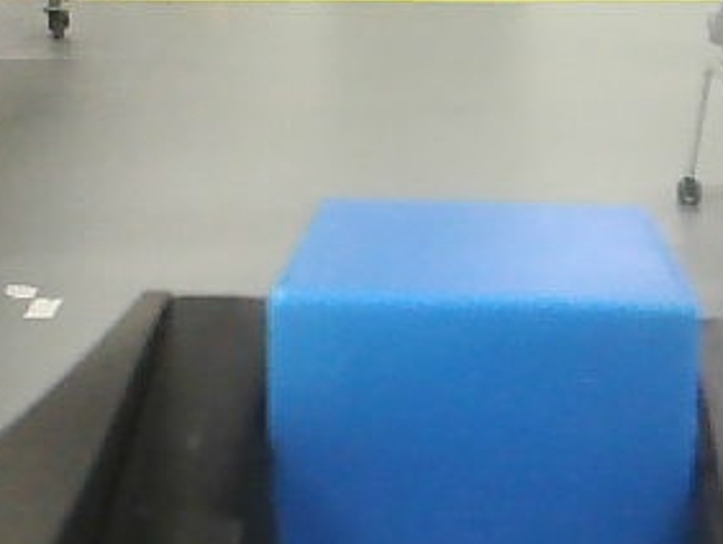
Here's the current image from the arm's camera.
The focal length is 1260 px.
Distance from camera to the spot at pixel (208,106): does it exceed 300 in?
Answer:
no
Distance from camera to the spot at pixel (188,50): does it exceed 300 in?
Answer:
no
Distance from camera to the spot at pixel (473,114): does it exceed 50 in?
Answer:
yes
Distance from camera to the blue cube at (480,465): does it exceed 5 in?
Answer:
no
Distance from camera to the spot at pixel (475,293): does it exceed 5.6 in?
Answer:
no
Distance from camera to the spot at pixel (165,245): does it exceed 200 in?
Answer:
no
